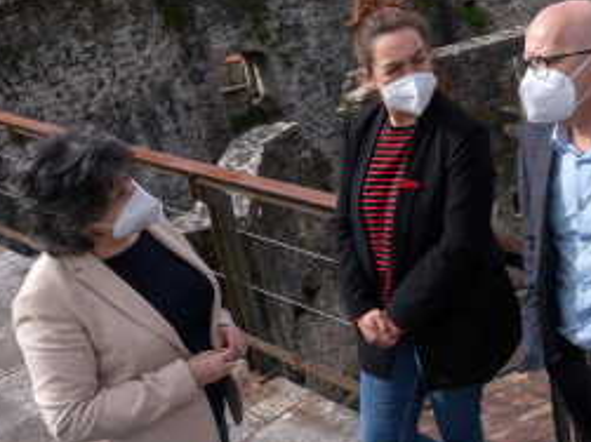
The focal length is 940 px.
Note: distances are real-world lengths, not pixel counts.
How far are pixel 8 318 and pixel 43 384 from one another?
3148 mm

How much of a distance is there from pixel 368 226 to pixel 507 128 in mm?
8750

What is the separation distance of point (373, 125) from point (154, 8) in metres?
12.6

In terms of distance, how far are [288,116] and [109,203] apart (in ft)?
45.9

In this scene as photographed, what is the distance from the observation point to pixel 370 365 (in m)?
2.56

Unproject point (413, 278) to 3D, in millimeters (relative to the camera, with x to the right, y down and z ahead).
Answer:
(310, 150, 2417)

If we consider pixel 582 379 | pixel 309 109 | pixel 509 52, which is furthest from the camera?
pixel 309 109

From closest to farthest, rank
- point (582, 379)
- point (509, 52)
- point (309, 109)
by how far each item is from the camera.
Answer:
point (582, 379) → point (509, 52) → point (309, 109)

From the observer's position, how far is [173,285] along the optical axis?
2.25 meters

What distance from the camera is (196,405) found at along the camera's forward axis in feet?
7.35

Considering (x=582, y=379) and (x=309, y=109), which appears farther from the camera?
(x=309, y=109)

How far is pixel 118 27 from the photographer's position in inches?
565

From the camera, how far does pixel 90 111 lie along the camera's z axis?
1416 cm

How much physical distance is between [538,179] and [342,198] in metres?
0.63

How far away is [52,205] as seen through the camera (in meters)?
2.03

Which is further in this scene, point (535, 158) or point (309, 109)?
point (309, 109)

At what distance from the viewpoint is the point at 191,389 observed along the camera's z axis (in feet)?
7.02

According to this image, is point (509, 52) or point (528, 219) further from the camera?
point (509, 52)

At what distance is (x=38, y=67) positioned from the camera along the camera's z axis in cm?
1369

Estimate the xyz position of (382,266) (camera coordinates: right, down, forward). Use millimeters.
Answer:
(243, 125, 2549)

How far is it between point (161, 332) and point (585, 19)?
1.17 metres

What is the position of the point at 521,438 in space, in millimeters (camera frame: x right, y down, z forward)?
(1216, 1169, 4900)

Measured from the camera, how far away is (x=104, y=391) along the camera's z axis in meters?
2.08
